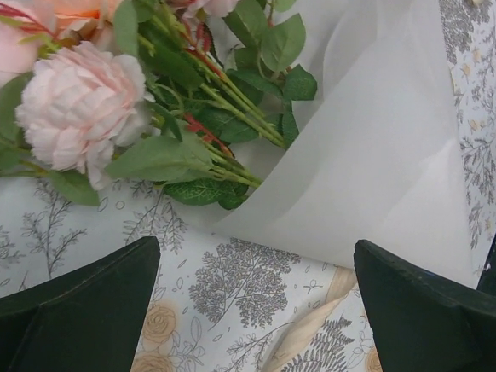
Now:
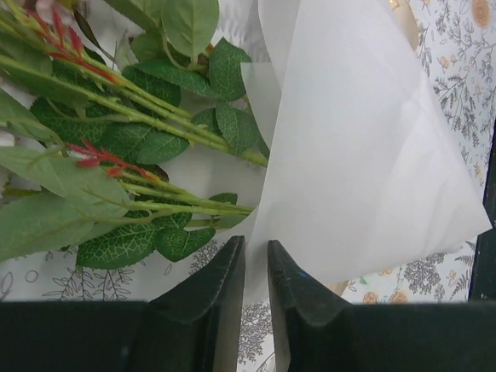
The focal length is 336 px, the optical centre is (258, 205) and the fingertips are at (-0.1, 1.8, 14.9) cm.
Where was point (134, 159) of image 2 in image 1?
[217, 136]
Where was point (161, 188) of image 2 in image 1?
[231, 161]
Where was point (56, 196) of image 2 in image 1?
[177, 142]
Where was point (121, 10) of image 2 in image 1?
[232, 29]
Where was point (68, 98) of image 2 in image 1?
[187, 81]
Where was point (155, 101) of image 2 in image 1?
[243, 98]
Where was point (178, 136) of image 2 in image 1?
[252, 127]
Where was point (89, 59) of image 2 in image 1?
[209, 58]
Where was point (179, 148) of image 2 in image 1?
[251, 136]
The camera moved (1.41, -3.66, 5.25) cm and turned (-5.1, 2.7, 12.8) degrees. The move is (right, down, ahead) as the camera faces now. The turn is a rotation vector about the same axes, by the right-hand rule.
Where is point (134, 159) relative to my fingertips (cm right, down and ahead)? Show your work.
Same point in image 1: (217, 136)
Lens distortion: small
Without the rotation = (217, 136) rotated by (5.1, -2.7, -12.8) degrees = (182, 117)
Parallax in x = 182 − 134 = 48 px
Pixels from centre = 182 − 258 = -76 px
Depth = (focal length × move right − pixels from centre × move ahead) ÷ parallax = (336 × 1.41 − (-76) × 5.25) ÷ 48 = (473.76 − (-399)) ÷ 48 = 872.76 ÷ 48 = 18.2 cm
Right of the camera = (x − centre x) × depth ÷ focal length = (134 − 258) × 18.2 ÷ 336 = -6.7 cm
Down from the camera = (y − centre y) × depth ÷ focal length = (159 − 205) × 18.2 ÷ 336 = -2.5 cm
Offset = (right, down, depth) − fingertips = (-6.7, -2.5, 18.2) − (-0.1, 1.8, 14.9) = (-6.6, -4.3, 3.3) cm
Between the fingers? no
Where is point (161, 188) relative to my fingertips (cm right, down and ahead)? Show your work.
Same point in image 1: (231, 161)
Lens distortion: small
Without the rotation = (231, 161) rotated by (5.1, -2.7, -12.8) degrees = (202, 139)
Parallax in y = 139 − 188 = -49 px
Pixels from centre = 139 − 205 = -66 px
Depth = (focal length × move down − pixels from centre × move ahead) ÷ parallax = (336 × (-3.66) − (-66) × 5.25) ÷ (-49) = (-1229.76 − (-346.5)) ÷ (-49) = -883.26 ÷ (-49) = 18.0 cm
Right of the camera = (x − centre x) × depth ÷ focal length = (161 − 258) × 18.0 ÷ 336 = -5.2 cm
Down from the camera = (y − centre y) × depth ÷ focal length = (188 − 205) × 18.0 ÷ 336 = -0.9 cm
Offset = (right, down, depth) − fingertips = (-5.2, -0.9, 18.0) − (-0.1, 1.8, 14.9) = (-5.1, -2.7, 3.1) cm
Between the fingers? no
